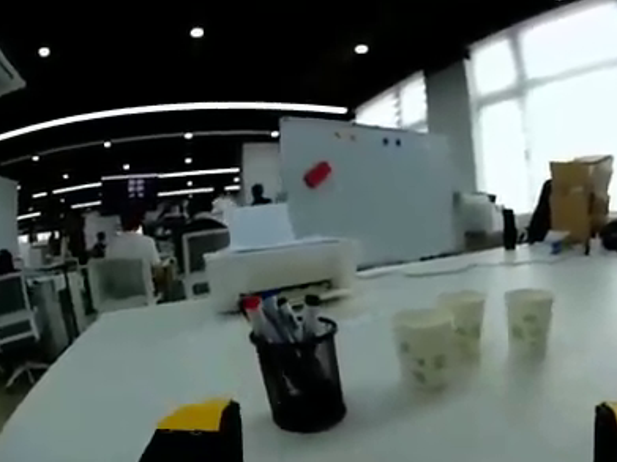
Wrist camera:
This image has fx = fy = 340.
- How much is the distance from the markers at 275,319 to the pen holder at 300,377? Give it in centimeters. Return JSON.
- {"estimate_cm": 7.7}
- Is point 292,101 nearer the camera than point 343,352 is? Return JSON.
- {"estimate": false}
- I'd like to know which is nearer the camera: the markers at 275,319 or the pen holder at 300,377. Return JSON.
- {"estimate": "pen holder"}
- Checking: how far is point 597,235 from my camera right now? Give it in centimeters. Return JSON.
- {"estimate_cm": 114.6}
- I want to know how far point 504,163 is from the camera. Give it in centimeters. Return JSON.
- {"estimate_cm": 251.3}
